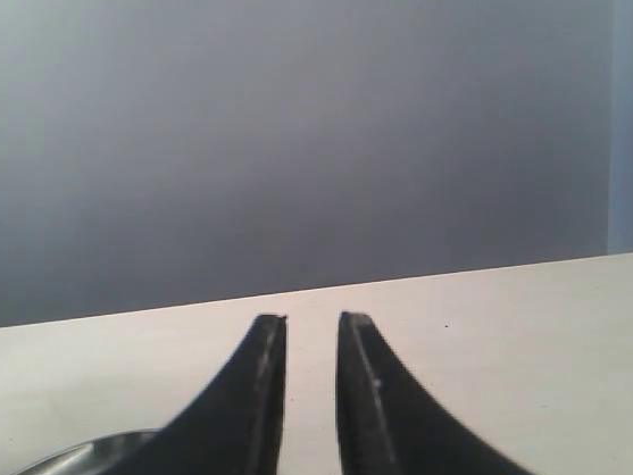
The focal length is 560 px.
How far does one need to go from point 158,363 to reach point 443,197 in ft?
1.79

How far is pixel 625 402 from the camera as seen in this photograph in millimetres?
452

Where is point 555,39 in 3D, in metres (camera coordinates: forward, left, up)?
(0.825, -0.355, 0.295)

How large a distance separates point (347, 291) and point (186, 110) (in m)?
0.41

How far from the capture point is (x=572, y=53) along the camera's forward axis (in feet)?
2.73

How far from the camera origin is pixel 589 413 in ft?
1.47

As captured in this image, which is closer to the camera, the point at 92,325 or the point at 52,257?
the point at 92,325

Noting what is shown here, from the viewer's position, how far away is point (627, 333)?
21.17 inches

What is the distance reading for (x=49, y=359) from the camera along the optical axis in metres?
0.64

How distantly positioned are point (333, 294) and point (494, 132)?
1.330ft

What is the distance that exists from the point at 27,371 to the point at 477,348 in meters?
0.48

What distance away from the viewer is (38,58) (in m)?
0.86

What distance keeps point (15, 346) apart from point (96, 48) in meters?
0.45

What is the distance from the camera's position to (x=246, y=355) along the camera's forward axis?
0.10 meters

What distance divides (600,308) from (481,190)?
0.38 m

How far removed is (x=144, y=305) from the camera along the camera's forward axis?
103.2 centimetres

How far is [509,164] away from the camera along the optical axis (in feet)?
2.97

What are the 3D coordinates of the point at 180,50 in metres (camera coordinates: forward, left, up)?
(0.850, 0.210, 0.288)

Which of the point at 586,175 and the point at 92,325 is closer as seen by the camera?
the point at 92,325

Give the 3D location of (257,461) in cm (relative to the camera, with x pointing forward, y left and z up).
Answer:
(7.0, 0.7, -2.7)
